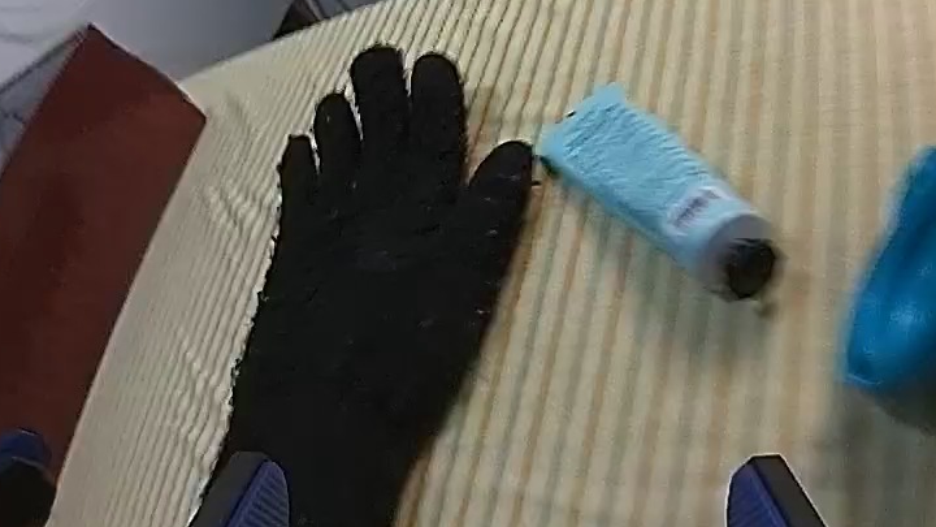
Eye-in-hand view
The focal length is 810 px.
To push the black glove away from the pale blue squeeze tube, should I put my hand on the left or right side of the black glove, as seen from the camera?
right
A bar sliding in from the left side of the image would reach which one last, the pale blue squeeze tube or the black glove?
the pale blue squeeze tube
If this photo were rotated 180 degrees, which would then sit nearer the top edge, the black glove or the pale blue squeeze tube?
the black glove
